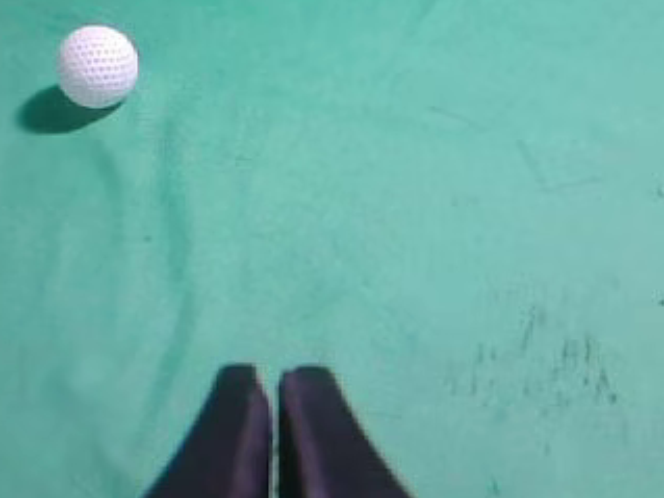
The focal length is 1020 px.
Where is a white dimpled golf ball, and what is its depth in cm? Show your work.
Position in the image: (98, 59)
Edge pixels: (98, 26), (98, 107)
Apparent size = 107 - 26 = 81 px
Real size ≈ 4.0 cm
Distance = focal length * real size / apparent size = 1020 * 4.0 / 81 = 50.4 cm
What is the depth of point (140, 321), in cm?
41.2
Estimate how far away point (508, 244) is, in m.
0.402
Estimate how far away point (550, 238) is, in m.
0.401
